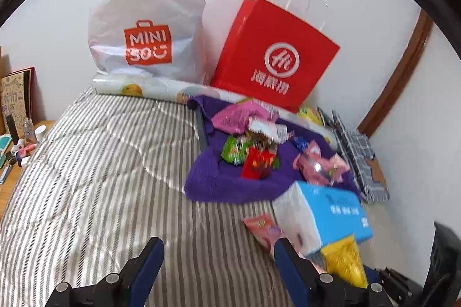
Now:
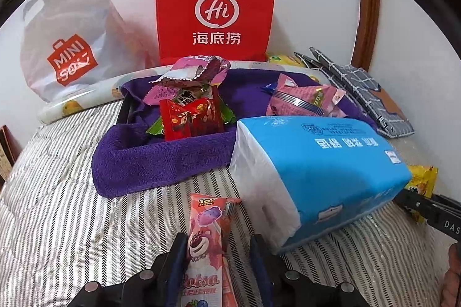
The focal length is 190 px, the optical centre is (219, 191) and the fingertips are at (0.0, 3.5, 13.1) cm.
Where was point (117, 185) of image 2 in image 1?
[206, 195]
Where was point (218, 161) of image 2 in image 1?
[268, 197]
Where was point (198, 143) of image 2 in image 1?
[267, 187]
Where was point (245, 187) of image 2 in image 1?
[285, 220]
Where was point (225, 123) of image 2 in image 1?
[273, 168]
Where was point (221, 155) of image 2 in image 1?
[273, 195]
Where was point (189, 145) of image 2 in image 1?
[263, 187]
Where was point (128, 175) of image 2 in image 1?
[219, 192]
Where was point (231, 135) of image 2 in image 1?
[284, 186]
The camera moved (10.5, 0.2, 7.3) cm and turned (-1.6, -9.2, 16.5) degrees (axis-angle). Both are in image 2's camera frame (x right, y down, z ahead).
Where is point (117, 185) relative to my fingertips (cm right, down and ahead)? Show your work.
Match in image 1: (206, 195)
Lens distortion: too large to triangulate
Depth ≈ 14.0 cm
Right of the camera ≈ -8.3 cm
Down from the camera ≈ -0.5 cm
From the fingertips = (right, down, depth) − fingertips = (-8.3, -0.5, 14.0) − (0.0, 3.5, 13.1) = (-8.3, -4.0, 0.9) cm
Would closing now pinch that exact spot? no
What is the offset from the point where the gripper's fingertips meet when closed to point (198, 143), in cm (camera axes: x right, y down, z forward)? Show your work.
Match in image 1: (267, 187)
Lens distortion: small
Without the rotation = (267, 187) rotated by (1.6, 9.2, -16.5) degrees = (297, 163)
Parallax in x = 297 − 198 = 99 px
Pixels from centre = 297 − 219 = 78 px
Depth = (focal length × move right − pixels from centre × move ahead) ÷ parallax = (190 × 10.5 − 78 × 7.3) ÷ 99 = (1995 − 569.4) ÷ 99 = 1425.6 ÷ 99 = 14.4 cm
Right of the camera = (x − centre x) × depth ÷ focal length = (198 − 219) × 14.4 ÷ 190 = -1.6 cm
Down from the camera = (y − centre y) × depth ÷ focal length = (143 − 191) × 14.4 ÷ 190 = -3.6 cm
From the fingertips = (right, down, depth) − fingertips = (-1.6, -3.6, 14.4) − (0.0, 3.5, 13.1) = (-1.6, -7.1, 1.3) cm
Would closing now pinch that exact spot? no
